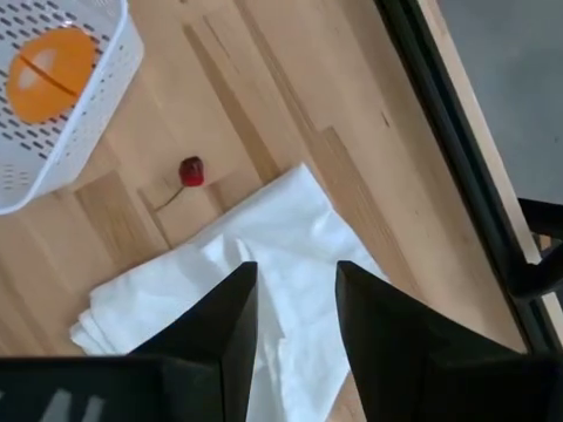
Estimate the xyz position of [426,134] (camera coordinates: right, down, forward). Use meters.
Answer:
(0.117, -0.062, 0.312)

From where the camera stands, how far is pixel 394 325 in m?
0.069

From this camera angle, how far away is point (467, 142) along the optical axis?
301 mm

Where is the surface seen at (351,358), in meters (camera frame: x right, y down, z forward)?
(0.017, 0.036, 0.093)

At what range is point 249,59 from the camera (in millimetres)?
288

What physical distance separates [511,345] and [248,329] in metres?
0.363

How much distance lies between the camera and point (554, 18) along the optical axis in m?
1.183

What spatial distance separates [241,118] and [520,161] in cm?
123.5

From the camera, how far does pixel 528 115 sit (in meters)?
1.218

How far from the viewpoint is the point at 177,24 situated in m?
0.278

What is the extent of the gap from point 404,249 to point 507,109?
1120 millimetres

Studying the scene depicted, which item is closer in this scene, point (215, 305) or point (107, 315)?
point (215, 305)

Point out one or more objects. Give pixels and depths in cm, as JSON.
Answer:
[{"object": "small cherry", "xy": [190, 172], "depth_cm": 27.7}]

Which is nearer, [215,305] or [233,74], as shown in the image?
[215,305]

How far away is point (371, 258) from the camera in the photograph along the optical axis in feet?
1.040

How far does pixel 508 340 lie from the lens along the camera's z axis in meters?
0.352

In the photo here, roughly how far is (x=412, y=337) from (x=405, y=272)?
277mm

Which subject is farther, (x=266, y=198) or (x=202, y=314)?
(x=266, y=198)
